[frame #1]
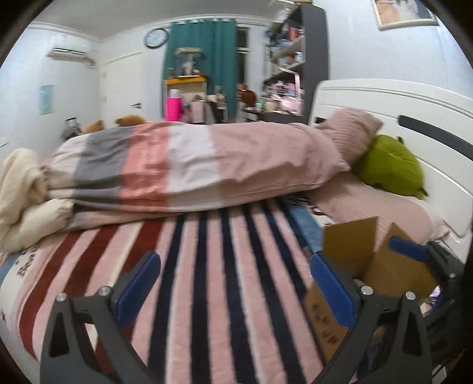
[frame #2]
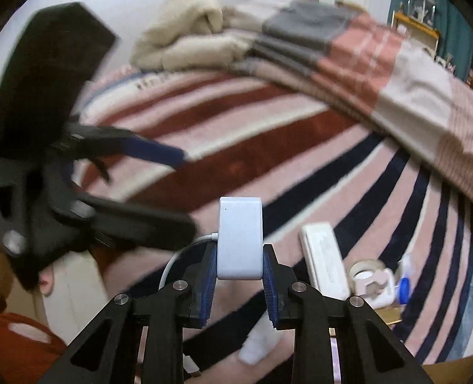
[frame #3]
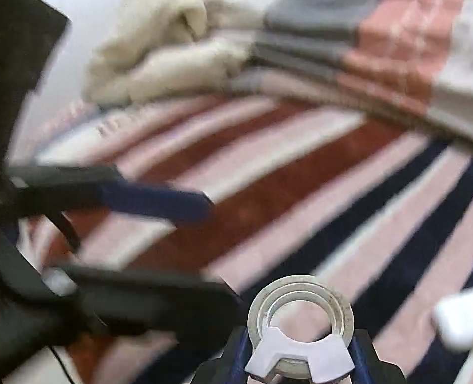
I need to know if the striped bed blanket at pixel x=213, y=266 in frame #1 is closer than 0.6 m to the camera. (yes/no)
yes
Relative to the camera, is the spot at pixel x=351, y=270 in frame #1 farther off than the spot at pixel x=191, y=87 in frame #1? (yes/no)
no
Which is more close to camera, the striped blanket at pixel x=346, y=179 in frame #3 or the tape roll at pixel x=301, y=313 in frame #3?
tape roll
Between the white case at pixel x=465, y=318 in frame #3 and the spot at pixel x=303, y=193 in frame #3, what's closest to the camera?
white case at pixel x=465, y=318 in frame #3
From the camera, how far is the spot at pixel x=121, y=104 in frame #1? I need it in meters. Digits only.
2.37
